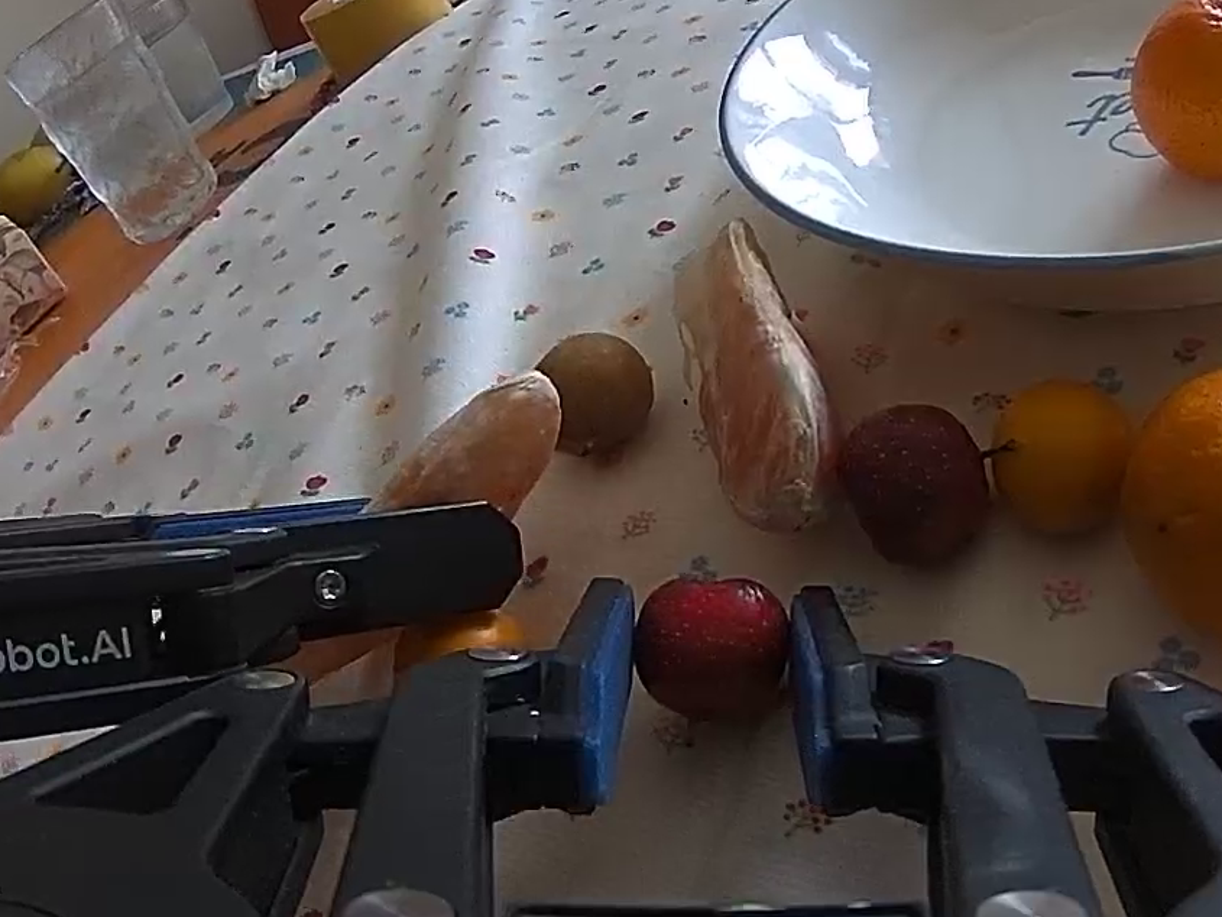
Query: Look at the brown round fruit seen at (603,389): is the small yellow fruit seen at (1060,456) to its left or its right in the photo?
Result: Right
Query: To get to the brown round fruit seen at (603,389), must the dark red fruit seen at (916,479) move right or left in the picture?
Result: Left
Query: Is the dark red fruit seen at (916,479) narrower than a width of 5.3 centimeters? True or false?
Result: True
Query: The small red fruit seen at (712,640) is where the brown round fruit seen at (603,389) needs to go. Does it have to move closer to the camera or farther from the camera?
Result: Closer
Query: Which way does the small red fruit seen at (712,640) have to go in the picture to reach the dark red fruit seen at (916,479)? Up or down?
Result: Up
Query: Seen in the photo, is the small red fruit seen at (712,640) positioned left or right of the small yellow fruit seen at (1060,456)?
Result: Left
